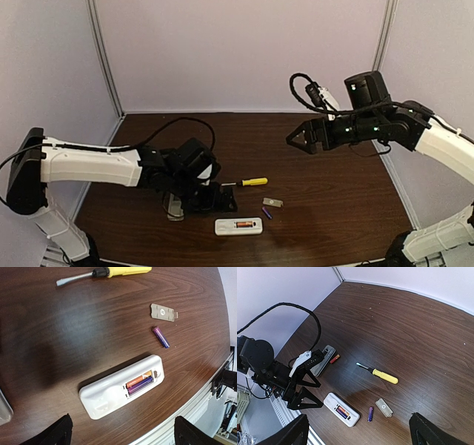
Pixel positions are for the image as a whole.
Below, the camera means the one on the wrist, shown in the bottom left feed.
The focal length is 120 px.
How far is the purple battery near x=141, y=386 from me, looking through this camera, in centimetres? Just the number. 17.3
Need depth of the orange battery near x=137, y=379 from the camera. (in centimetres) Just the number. 17.0
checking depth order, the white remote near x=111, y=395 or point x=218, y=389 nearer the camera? white remote near x=111, y=395
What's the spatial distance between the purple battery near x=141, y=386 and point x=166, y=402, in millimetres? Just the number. 106
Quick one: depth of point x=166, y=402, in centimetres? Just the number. 23.9
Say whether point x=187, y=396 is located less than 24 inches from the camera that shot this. Yes.
